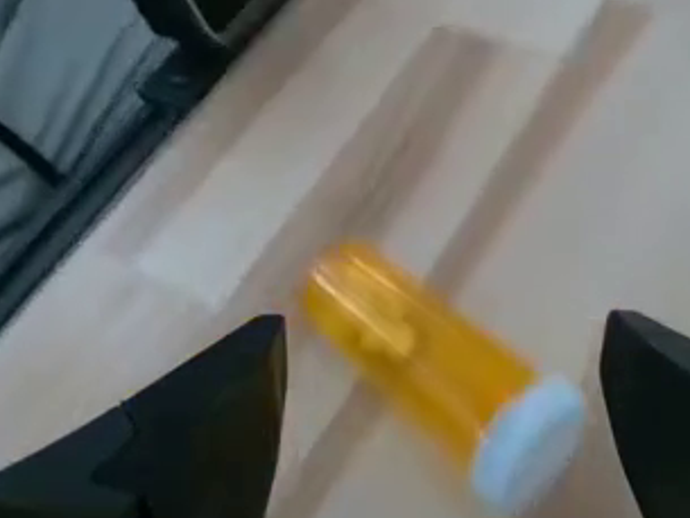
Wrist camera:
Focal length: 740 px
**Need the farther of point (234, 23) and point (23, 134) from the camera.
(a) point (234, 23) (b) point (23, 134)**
b

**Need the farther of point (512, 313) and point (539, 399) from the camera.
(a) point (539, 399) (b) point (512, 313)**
b

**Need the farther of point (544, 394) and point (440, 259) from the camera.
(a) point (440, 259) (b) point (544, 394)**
a

